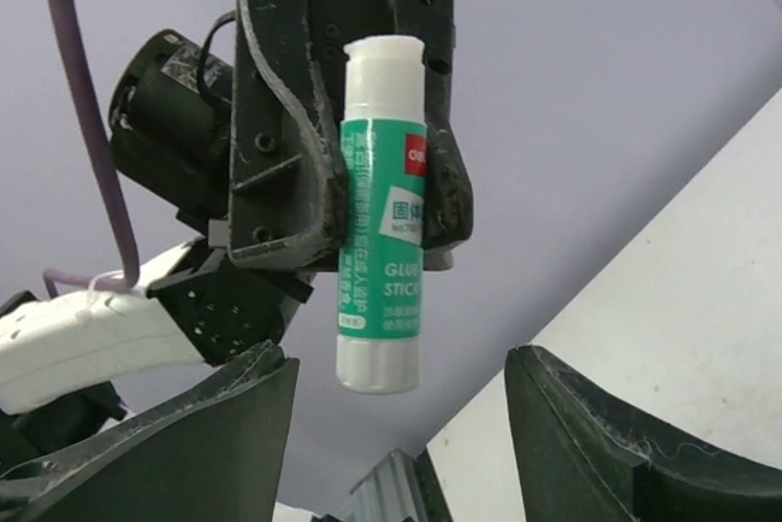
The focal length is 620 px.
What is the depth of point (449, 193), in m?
0.136
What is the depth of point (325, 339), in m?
0.773
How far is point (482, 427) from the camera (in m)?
0.730
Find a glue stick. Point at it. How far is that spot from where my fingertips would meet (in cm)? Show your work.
Where the fingertips would meet: at (398, 355), depth ≈ 14.9 cm
Glue stick: at (381, 210), depth ≈ 13.5 cm
Forward = object depth − fingertip depth = 13.5 − 14.9 = -1.4 cm
Right of the fingertips ≈ -0.3 cm
Down from the fingertips ≈ -3.3 cm
Total distance = √(forward² + right² + down²) = √((-1.4)² + (-0.3)² + (-3.3)²) = 3.6 cm
